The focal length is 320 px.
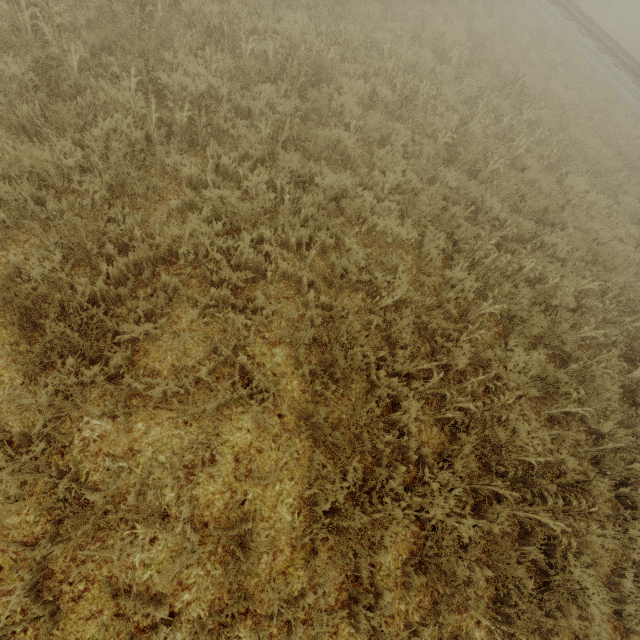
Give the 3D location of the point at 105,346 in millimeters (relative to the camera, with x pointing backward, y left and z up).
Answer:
(-3094, 2074, -256)

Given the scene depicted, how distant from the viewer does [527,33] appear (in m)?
11.2

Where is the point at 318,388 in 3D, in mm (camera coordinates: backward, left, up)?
(-3707, 17, -794)

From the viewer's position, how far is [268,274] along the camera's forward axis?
4.06 metres

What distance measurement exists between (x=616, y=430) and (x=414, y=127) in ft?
21.1

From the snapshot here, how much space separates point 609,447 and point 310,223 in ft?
16.9

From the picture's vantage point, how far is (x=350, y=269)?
13.6 feet

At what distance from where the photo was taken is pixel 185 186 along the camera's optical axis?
448 centimetres

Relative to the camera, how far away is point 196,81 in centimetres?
485

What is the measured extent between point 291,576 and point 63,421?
2595 millimetres

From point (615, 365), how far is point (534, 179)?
446 centimetres

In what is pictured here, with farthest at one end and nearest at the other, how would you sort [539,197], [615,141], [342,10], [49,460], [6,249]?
[615,141]
[342,10]
[539,197]
[6,249]
[49,460]

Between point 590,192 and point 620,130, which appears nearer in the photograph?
point 590,192

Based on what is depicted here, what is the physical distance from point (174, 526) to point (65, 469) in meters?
1.06

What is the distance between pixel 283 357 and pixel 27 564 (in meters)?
2.78

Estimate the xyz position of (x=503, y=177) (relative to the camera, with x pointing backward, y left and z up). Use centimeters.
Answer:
(-637, -365, 284)

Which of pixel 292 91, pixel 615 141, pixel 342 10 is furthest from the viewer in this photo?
pixel 615 141

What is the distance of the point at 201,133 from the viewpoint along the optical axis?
468cm

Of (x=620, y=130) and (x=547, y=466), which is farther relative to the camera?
(x=620, y=130)

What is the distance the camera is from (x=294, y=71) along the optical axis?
5.54 meters

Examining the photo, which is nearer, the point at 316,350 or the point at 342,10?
the point at 316,350

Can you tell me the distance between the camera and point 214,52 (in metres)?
5.20

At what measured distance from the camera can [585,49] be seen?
1303cm
